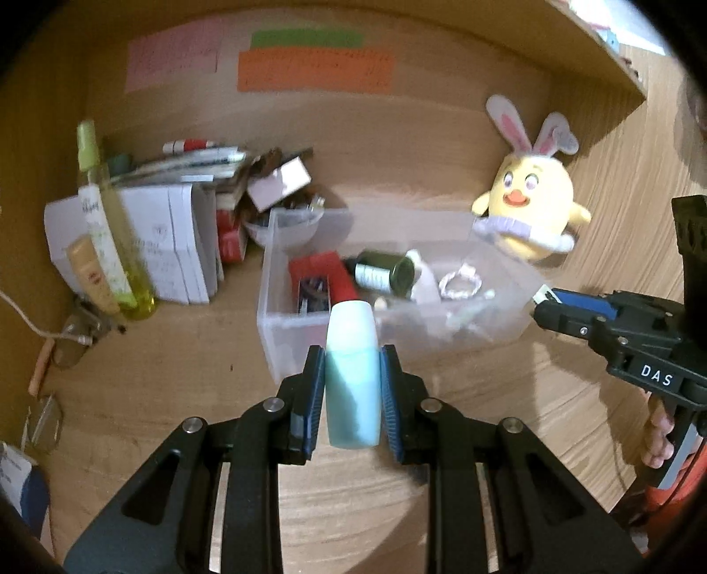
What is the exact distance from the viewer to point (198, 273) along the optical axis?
24.1cm

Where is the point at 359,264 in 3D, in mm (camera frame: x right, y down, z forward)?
(7, -21, 276)

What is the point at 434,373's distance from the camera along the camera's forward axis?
22.4cm

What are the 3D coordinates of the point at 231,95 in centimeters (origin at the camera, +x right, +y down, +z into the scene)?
(-16.0, -25.0, 26.7)

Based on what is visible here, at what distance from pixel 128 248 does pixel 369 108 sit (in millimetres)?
348

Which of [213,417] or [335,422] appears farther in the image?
[213,417]

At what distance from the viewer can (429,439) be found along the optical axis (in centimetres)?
6.6

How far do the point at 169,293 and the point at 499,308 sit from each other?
1.090ft

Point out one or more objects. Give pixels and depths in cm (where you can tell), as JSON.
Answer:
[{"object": "clear plastic bin", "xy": [283, 353]}, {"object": "pale turquoise bottle", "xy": [352, 375], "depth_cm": 11.3}, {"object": "yellow-green spray bottle", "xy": [106, 234]}]

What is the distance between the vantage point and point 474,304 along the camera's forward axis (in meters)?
0.189

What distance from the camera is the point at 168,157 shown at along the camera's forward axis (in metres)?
0.282

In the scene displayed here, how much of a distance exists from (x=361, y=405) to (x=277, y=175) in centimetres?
27.2

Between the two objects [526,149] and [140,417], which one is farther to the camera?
[526,149]

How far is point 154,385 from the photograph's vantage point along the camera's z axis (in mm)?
181

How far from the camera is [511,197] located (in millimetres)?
348

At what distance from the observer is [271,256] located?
21.0cm

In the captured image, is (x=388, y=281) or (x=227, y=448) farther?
(x=388, y=281)

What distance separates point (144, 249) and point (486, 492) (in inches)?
14.57
